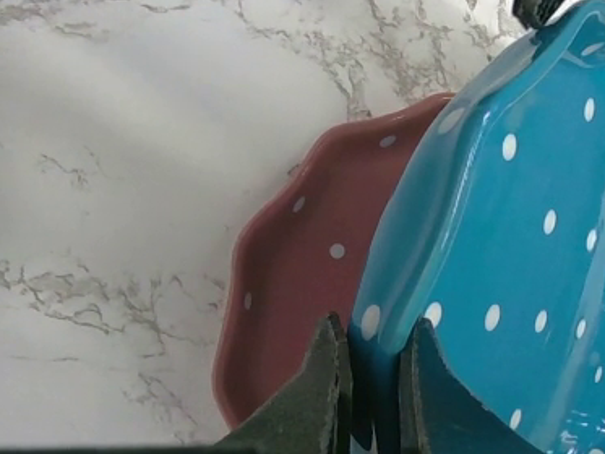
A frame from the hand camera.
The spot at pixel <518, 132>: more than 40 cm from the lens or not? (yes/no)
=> No.
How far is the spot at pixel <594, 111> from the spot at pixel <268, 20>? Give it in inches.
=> The estimated distance from the spot at pixel <268, 20> to the spot at pixel <594, 111> is 5.4 in.
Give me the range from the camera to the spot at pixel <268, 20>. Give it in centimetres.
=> The spot at pixel <268, 20> is at a depth of 26.5 cm.
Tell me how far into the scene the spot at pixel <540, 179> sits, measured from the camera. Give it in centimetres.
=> In camera coordinates, the spot at pixel <540, 179> has a depth of 18.0 cm.
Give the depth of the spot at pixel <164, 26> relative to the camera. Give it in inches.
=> The distance between the lens and the spot at pixel <164, 26> is 10.2 in.
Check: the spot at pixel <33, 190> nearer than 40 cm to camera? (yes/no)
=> Yes.
